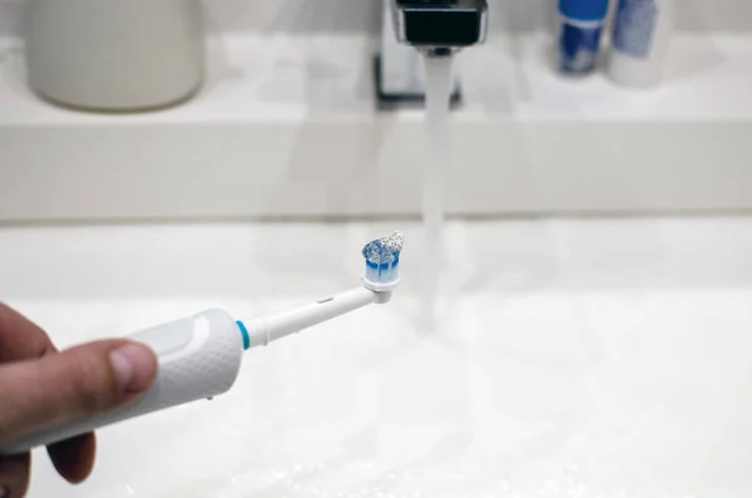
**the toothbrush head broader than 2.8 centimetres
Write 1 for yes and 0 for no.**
0

